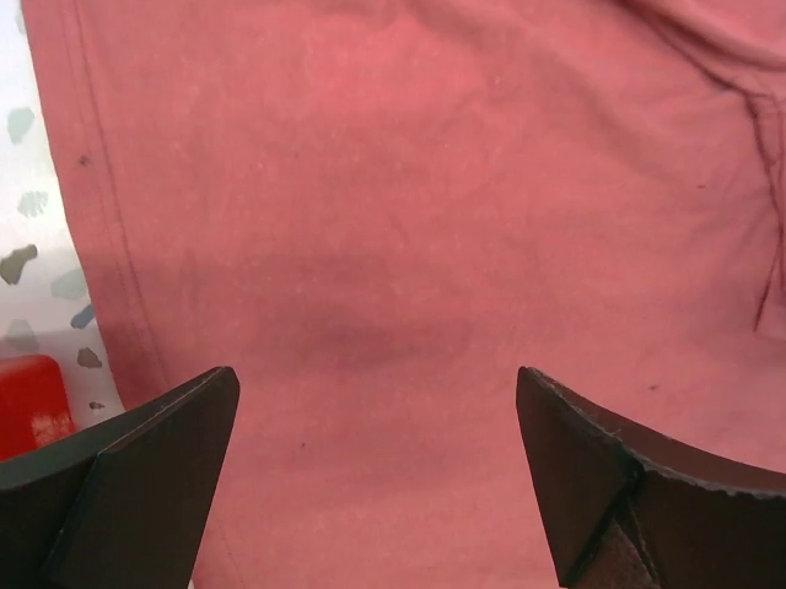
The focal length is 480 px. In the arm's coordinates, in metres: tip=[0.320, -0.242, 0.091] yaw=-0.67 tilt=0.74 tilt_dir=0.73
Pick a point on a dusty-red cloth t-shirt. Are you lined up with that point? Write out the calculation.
Dusty-red cloth t-shirt: pixel (375, 205)
Spot straight below the gripper: (355, 329)
Error right in the picture: about 0.010 m
Error up in the picture: about 0.059 m
Picture right, in the arm's axes = (cos(yaw), sin(yaw)) = (cos(-0.67), sin(-0.67)) = (0.784, -0.621)
Picture up, in the arm's axes = (-sin(yaw), cos(yaw)) = (0.621, 0.784)
Move = error right * picture right + error up * picture up = 0.010 * (0.784, -0.621) + 0.059 * (0.621, 0.784) = (0.044, 0.040) m
Goal = tip + move = (0.320, -0.242) + (0.044, 0.040) = (0.364, -0.202) m
Distance to move = sqrt(0.044^2 + 0.040^2) = 0.059 m
Lined up (within 0.02 m)? 0.059 >= 0.02, so no
